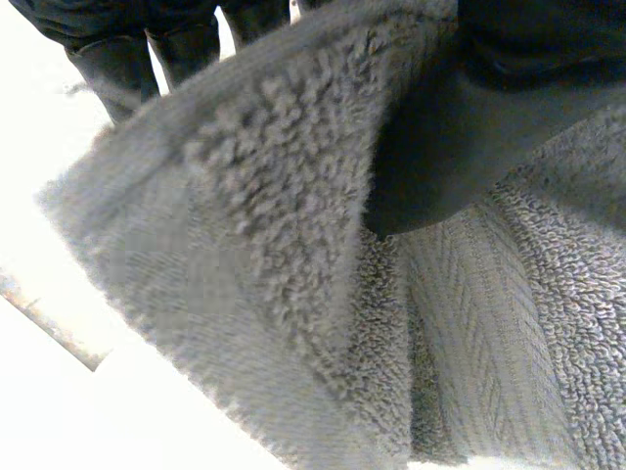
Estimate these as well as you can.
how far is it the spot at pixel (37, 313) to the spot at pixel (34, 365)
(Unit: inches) 3.1 in.
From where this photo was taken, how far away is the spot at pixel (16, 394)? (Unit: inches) 20.2 in.
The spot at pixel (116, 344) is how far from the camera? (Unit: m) 0.638 m.
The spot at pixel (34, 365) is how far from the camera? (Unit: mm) 549 mm.
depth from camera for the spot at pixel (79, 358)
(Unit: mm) 620 mm.
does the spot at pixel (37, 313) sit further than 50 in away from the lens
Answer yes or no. No.
